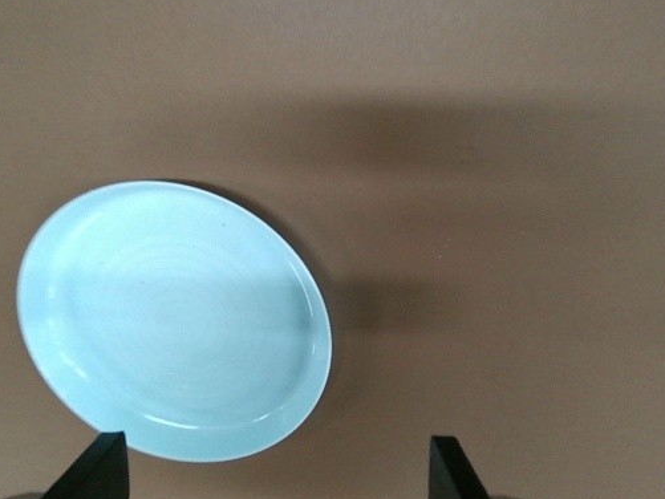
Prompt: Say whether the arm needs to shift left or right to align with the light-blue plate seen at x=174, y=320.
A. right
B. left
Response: B

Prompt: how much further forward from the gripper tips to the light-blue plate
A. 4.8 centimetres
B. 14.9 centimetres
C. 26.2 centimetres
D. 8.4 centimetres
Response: B

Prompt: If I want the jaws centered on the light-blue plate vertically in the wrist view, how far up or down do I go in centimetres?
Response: 0.7 centimetres up

